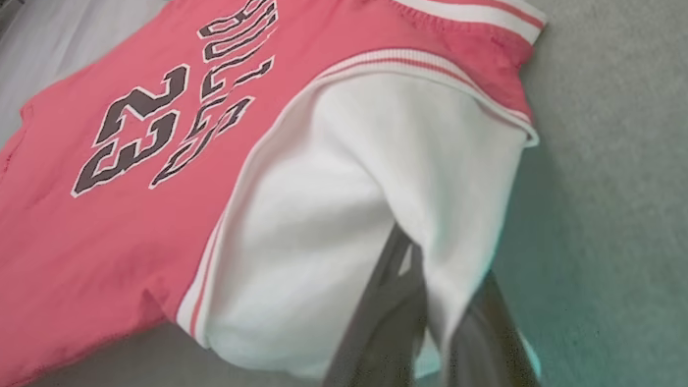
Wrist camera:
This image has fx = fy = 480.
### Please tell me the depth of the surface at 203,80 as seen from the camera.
30.4 cm

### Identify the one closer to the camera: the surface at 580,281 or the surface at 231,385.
The surface at 580,281

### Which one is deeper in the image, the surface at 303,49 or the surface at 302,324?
The surface at 303,49

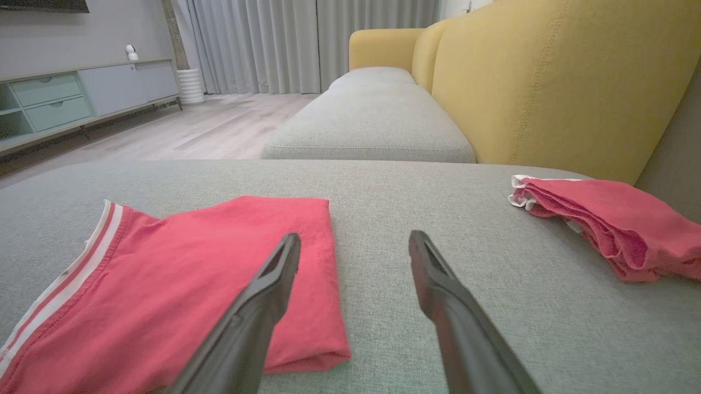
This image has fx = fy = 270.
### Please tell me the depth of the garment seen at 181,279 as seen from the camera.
18.3 cm

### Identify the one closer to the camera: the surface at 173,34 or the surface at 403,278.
The surface at 403,278

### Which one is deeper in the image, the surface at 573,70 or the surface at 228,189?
The surface at 573,70

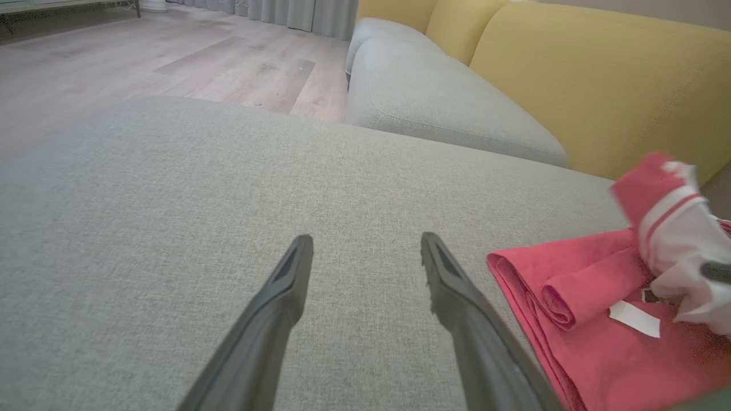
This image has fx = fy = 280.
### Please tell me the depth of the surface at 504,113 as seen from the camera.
75.4 cm

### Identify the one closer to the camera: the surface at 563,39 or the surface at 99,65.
The surface at 563,39

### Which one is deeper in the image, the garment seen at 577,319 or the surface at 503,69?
The surface at 503,69

